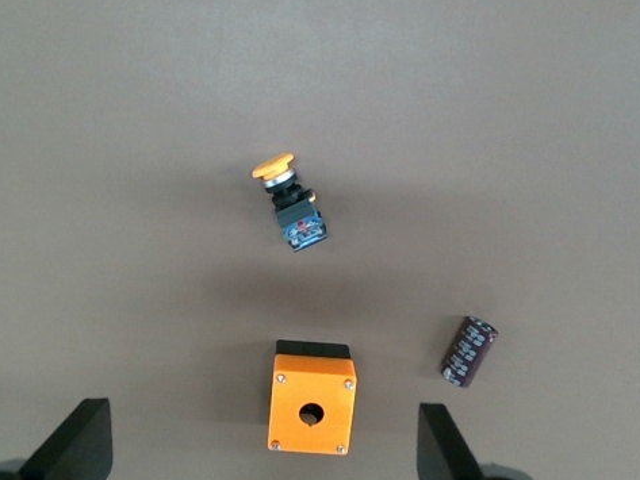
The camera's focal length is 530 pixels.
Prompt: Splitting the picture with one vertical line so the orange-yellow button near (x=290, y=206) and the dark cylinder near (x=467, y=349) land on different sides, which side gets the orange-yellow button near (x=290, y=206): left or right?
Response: Left

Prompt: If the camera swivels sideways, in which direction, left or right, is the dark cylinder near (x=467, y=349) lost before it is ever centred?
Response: Left

